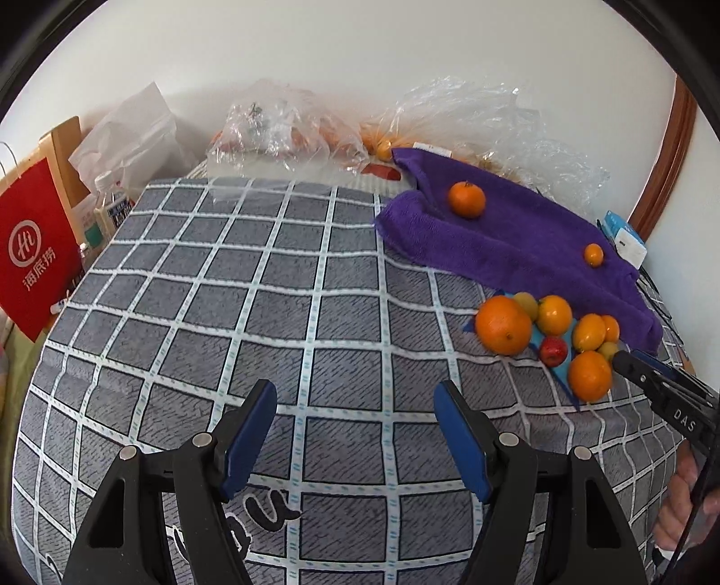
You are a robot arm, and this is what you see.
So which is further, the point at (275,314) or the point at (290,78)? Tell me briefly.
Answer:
It would be the point at (290,78).
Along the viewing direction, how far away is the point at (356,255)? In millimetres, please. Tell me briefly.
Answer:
It's roughly 201 mm from the lens.
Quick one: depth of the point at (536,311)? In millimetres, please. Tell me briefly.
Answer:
It's roughly 179 mm from the lens.
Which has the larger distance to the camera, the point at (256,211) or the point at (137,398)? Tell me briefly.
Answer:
Probably the point at (256,211).
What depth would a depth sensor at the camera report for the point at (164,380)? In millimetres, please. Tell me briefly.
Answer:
Roughly 118 mm from the viewpoint.
